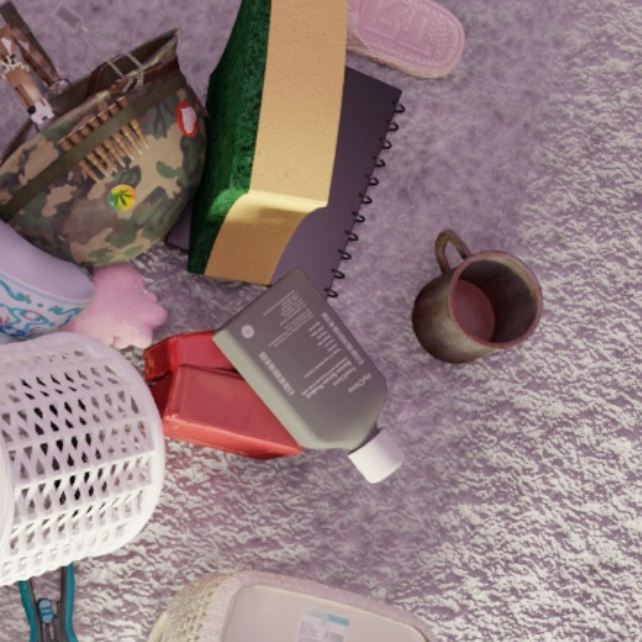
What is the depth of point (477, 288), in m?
1.187
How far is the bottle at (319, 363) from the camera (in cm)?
106.4
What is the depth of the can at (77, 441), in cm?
116.7
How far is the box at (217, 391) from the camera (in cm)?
115.0
